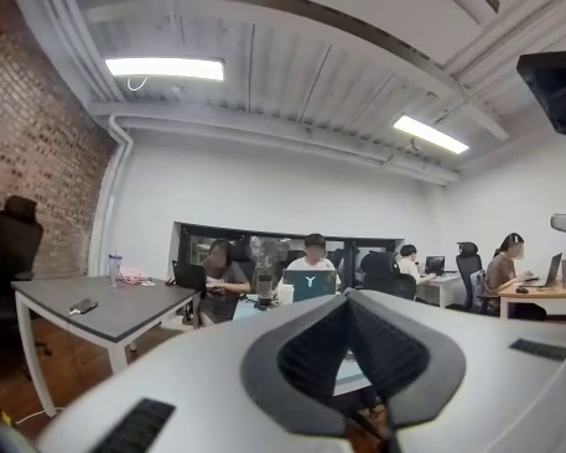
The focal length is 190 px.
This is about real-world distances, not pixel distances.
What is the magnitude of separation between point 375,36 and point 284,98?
1.268 metres

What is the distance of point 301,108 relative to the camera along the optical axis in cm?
208.3

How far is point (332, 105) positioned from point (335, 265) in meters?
2.217

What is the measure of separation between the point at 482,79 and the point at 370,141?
5.838 feet

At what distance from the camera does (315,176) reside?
8.478 feet

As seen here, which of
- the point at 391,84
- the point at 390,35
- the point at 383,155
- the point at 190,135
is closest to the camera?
the point at 390,35

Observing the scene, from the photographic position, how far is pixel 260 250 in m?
2.582

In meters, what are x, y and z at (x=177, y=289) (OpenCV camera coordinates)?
(-0.798, 0.471, 1.380)

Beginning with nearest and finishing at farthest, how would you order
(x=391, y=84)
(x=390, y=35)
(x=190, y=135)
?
(x=390, y=35) < (x=391, y=84) < (x=190, y=135)

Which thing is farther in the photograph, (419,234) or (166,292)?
(419,234)

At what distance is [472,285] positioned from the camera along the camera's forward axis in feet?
3.764

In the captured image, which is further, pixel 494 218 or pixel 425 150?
pixel 425 150

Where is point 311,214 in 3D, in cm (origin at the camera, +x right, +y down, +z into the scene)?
(38.5, -15.9, 254.9)

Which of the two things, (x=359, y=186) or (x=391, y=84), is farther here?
(x=359, y=186)

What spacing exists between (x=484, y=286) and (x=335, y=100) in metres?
2.560

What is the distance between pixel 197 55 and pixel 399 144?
2972 mm

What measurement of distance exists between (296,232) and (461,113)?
268.6 cm

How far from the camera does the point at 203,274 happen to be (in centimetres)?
138.8

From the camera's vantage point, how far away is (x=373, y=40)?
87.0 centimetres

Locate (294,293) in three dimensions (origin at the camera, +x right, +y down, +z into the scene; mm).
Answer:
(58, 419, 1154)

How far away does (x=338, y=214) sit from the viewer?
8.486 feet

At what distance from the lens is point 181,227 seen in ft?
8.184

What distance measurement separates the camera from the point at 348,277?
9.000 feet
